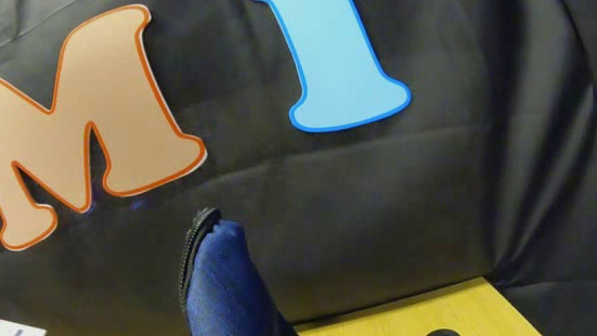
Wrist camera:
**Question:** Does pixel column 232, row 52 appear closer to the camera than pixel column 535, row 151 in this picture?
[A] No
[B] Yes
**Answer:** [B] Yes

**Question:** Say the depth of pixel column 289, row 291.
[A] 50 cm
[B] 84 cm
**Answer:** [A] 50 cm

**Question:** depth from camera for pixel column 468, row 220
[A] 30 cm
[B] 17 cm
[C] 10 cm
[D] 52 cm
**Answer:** [D] 52 cm

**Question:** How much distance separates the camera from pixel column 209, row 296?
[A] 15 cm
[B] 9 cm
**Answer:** [B] 9 cm

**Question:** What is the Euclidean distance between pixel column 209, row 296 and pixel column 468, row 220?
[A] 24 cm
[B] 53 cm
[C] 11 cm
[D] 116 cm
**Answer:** [B] 53 cm

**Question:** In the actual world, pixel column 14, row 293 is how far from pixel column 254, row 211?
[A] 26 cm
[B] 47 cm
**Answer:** [B] 47 cm

